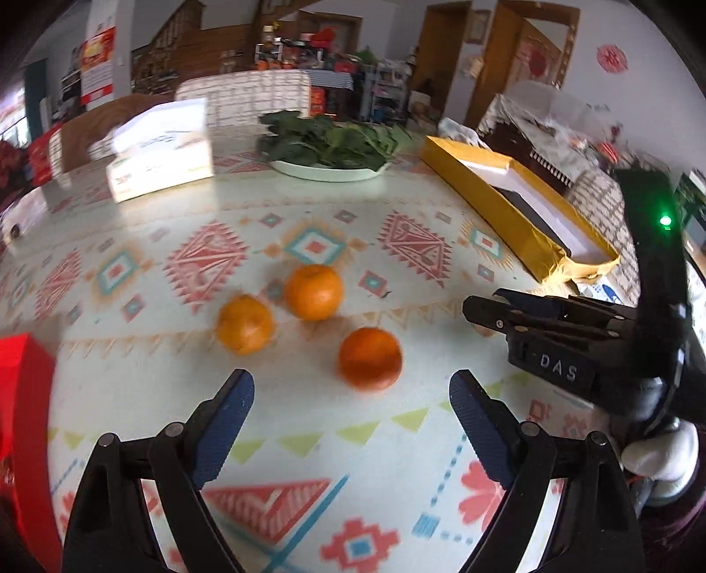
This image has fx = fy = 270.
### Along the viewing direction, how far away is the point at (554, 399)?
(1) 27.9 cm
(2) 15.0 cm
2

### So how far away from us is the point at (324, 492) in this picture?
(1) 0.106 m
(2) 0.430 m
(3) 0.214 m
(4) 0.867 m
1

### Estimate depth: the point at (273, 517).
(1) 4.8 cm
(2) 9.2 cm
2

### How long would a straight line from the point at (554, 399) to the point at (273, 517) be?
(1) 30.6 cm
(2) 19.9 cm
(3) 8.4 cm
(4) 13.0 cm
2

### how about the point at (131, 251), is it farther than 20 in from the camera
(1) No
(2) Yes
1

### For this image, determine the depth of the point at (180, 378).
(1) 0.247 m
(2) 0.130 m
2

